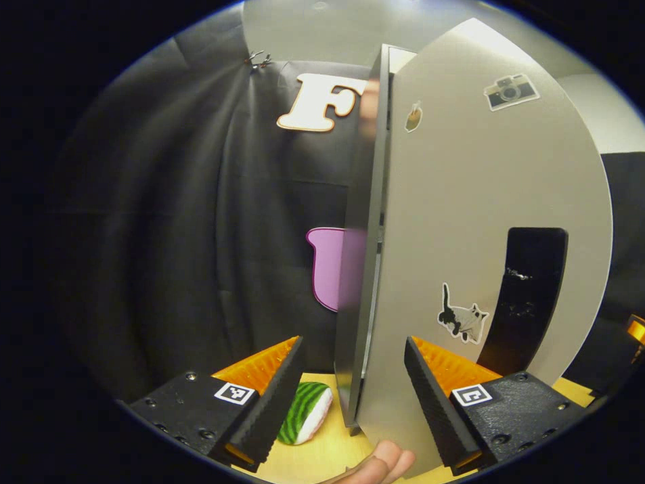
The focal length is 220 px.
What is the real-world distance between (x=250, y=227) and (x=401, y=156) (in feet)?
1.613

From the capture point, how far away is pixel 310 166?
0.602 meters

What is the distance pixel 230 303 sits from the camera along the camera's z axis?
22.02 inches

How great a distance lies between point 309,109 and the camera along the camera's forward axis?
0.574 m

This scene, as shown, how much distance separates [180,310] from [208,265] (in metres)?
0.156

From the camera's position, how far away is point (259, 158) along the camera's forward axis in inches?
23.59

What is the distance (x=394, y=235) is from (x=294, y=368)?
0.188 meters

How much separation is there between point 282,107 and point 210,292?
66.6 cm

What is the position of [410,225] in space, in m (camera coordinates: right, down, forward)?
(0.088, -0.019, 0.203)

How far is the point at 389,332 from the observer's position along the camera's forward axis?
0.222 m

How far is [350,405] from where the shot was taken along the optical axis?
267 millimetres

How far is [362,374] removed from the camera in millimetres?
267

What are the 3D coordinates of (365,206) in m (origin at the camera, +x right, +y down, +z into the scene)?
(0.057, -0.055, 0.286)

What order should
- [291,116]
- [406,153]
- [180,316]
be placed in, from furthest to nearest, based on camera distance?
1. [291,116]
2. [180,316]
3. [406,153]

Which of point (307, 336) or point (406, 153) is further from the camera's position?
point (307, 336)

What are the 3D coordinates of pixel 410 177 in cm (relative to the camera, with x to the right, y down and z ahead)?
(9.1, -8.0, 20.7)

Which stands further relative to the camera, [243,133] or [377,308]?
[243,133]

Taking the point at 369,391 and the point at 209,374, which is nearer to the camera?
the point at 369,391

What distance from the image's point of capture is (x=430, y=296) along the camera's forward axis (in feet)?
0.522

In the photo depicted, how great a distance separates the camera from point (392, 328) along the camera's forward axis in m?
0.215

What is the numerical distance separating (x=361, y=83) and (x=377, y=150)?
590 millimetres

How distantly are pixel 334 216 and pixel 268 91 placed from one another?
57.7 centimetres

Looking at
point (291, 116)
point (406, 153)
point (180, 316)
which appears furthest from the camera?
point (291, 116)
